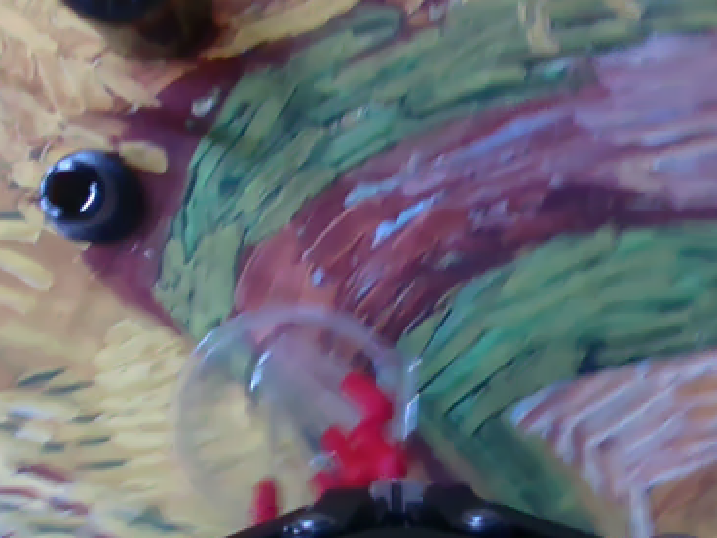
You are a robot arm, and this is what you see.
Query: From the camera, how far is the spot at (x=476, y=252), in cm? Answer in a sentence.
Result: Measured from the camera, the spot at (x=476, y=252) is 42.4 cm away.
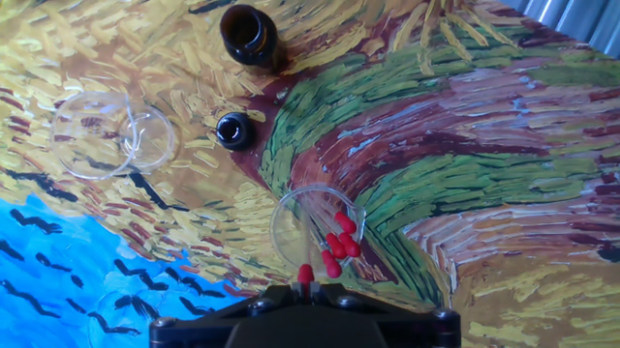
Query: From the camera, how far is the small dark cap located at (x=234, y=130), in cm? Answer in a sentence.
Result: Measured from the camera, the small dark cap located at (x=234, y=130) is 49.5 cm away.
